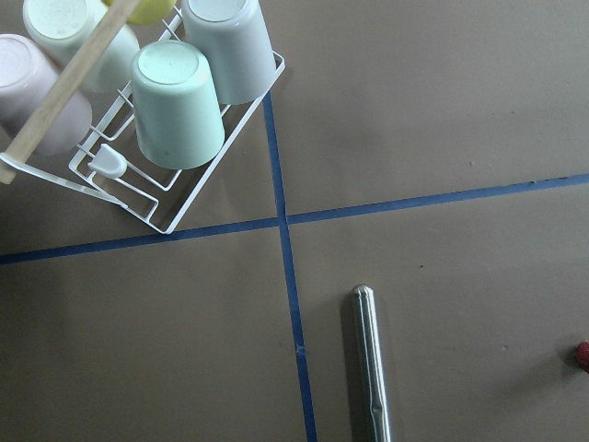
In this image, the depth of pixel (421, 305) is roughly 43.8 cm.
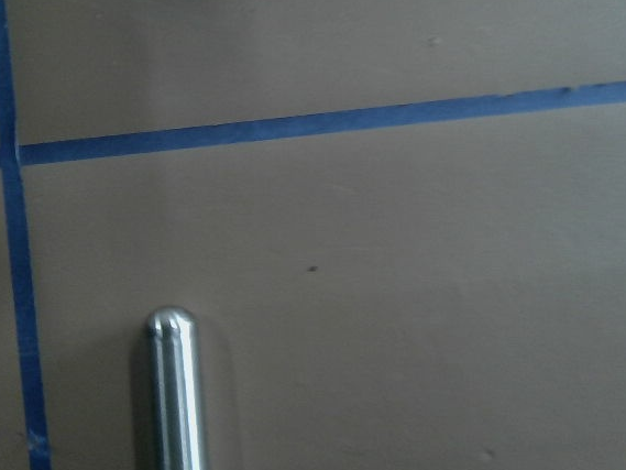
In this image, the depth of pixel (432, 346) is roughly 23.6 cm.
